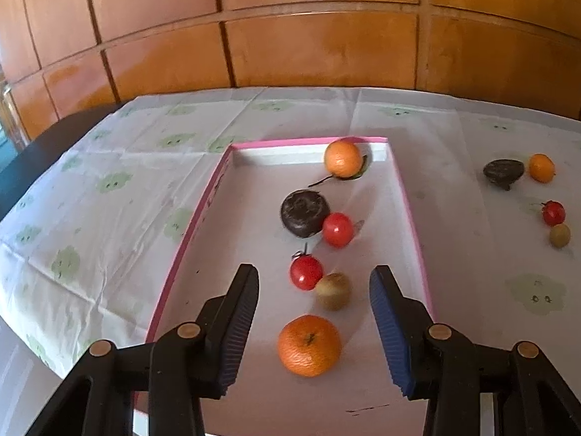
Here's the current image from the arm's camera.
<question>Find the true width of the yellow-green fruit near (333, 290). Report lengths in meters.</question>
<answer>Approximately 0.025 m.</answer>
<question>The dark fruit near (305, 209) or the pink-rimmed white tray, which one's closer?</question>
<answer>The pink-rimmed white tray.</answer>
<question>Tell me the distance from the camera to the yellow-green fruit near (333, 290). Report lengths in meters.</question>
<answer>Approximately 0.201 m.</answer>
